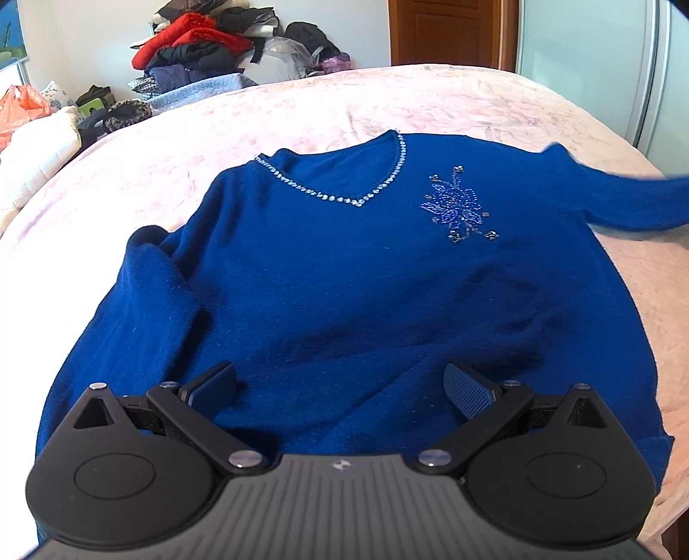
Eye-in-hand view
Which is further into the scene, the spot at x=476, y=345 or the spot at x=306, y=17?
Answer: The spot at x=306, y=17 lies farther out.
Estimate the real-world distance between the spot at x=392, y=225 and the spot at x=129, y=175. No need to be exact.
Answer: The distance is about 427 mm.
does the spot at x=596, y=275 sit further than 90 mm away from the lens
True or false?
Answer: true
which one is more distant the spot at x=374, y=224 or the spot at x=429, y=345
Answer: The spot at x=374, y=224 is farther.
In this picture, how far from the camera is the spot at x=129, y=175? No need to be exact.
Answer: I'd estimate 412 mm.
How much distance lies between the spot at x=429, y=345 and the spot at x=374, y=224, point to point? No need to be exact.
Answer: I get 127 mm.
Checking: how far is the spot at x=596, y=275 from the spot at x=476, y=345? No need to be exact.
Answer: About 145 mm apart.
